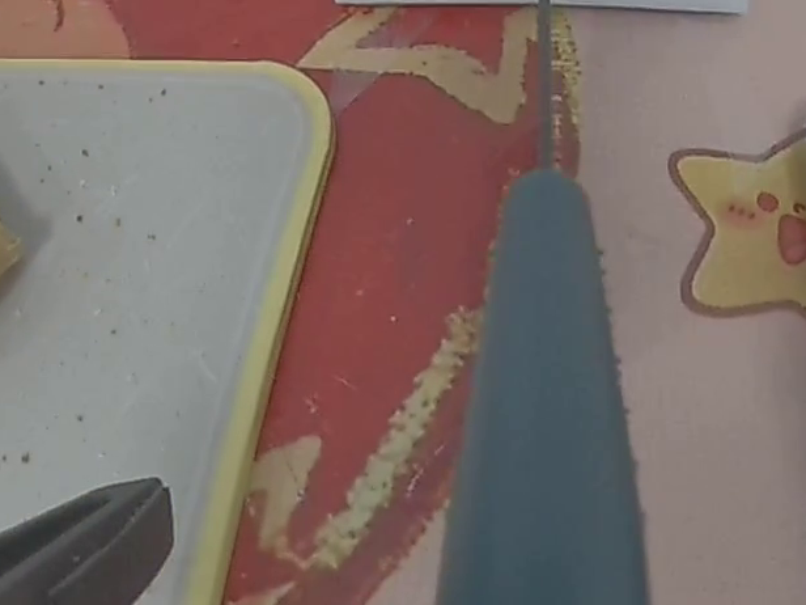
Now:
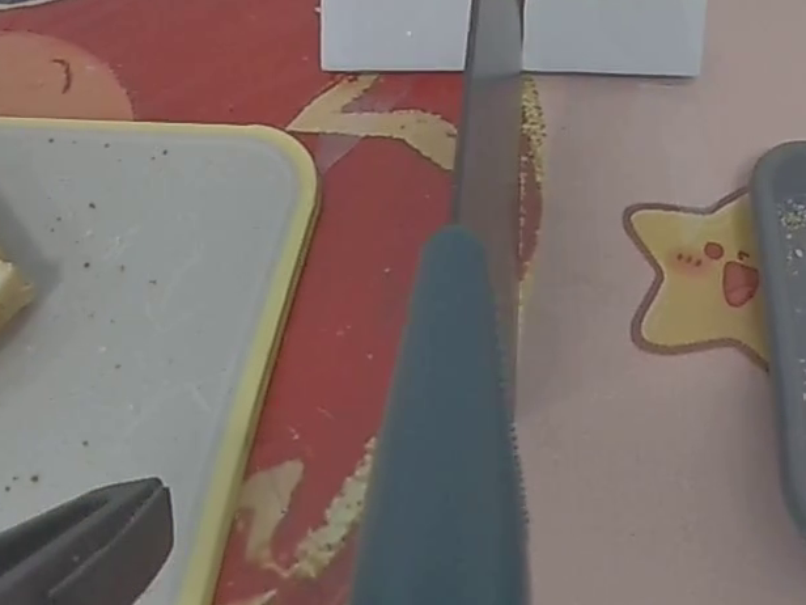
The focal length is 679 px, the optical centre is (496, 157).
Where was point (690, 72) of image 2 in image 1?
[735, 8]
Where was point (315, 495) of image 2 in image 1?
[335, 476]
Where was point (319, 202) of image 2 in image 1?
[334, 146]
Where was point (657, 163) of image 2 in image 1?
[702, 105]
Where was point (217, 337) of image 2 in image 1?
[223, 298]
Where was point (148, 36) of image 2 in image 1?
out of view
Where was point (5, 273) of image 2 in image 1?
out of view
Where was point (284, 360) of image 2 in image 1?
[298, 323]
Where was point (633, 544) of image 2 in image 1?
[687, 528]
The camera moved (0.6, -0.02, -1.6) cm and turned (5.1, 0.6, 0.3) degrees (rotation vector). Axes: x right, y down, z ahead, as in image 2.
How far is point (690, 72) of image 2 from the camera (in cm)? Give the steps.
Match in image 1: (735, 8)
Lens distortion: too large to triangulate
Depth by eye ≈ 20.0 cm
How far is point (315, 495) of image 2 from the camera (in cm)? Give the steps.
Match in image 1: (335, 476)
Lens distortion: too large to triangulate
Depth by eye ≈ 11.8 cm
